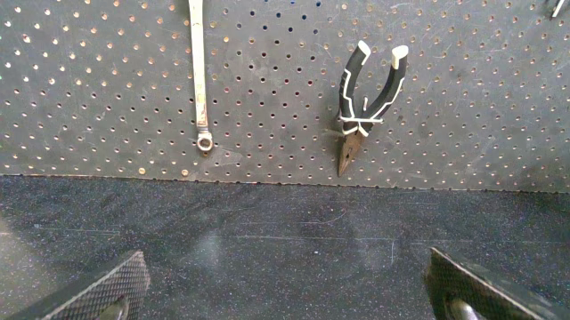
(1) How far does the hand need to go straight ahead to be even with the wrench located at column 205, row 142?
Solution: About 10 inches.
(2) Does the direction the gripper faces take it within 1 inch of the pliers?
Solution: No.
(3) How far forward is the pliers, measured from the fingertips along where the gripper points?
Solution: About 9 inches.
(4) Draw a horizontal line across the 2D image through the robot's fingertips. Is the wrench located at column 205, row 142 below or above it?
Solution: Above.
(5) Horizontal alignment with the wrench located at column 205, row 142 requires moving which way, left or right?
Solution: Left.
